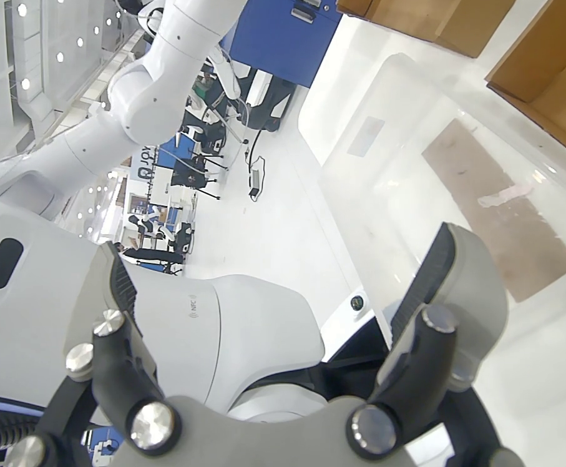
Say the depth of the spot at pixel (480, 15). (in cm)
approx. 32.2 cm
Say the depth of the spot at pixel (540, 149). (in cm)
approx. 29.0 cm
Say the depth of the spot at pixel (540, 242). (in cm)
approx. 28.1 cm
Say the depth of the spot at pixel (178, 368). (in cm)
approx. 38.0 cm
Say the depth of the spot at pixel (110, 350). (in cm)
approx. 7.2 cm
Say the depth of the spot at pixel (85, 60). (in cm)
approx. 521.5 cm
